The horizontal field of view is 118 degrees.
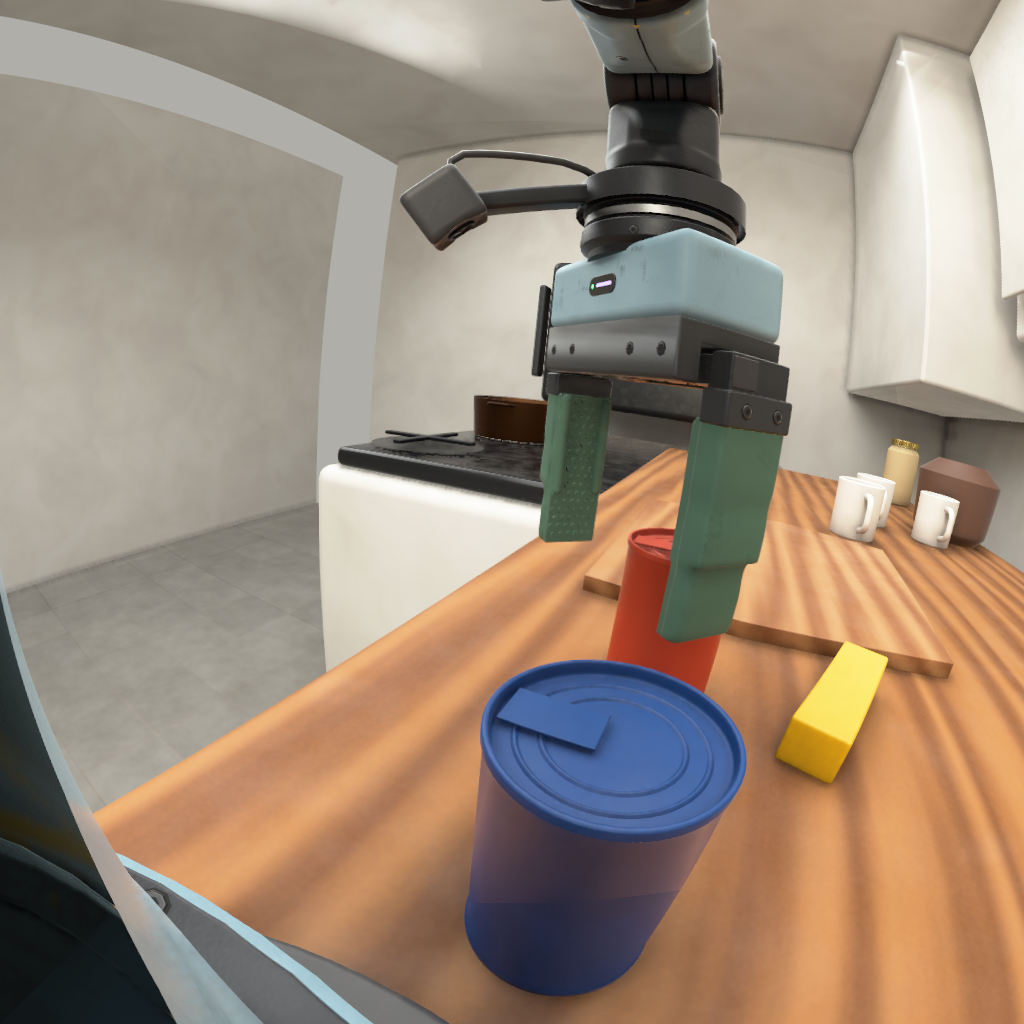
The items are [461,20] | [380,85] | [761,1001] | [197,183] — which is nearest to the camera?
[761,1001]

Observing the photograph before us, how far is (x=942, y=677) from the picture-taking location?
0.269 meters

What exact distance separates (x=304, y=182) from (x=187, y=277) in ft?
3.997

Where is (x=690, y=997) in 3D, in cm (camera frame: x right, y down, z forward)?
(5.5, 14.8, 9.3)

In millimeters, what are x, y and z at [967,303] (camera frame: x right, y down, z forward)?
(1400, -641, 976)

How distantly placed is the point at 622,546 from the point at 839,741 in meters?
0.314

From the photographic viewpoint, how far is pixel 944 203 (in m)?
0.922

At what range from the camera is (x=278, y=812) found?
154mm

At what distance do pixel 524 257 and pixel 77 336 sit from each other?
8.361ft

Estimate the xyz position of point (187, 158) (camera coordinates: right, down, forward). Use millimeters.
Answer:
(-1946, -2120, 2001)

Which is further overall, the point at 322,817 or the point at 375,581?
the point at 375,581

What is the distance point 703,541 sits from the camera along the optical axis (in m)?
0.143

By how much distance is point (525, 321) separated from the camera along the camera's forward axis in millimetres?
2683

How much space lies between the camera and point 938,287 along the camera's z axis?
1013mm

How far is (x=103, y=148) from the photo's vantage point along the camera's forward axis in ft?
4.924

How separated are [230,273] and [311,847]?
344.8cm

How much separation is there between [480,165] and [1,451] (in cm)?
316.0

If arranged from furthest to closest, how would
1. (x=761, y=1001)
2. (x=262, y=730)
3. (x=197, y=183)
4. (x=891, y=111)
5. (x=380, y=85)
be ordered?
(x=197, y=183), (x=380, y=85), (x=891, y=111), (x=262, y=730), (x=761, y=1001)

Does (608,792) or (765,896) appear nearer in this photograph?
(608,792)

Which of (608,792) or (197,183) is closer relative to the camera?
(608,792)

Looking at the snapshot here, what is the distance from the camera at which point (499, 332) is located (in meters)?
2.761

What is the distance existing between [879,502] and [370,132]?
325.7 centimetres

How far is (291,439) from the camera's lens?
348.7 centimetres
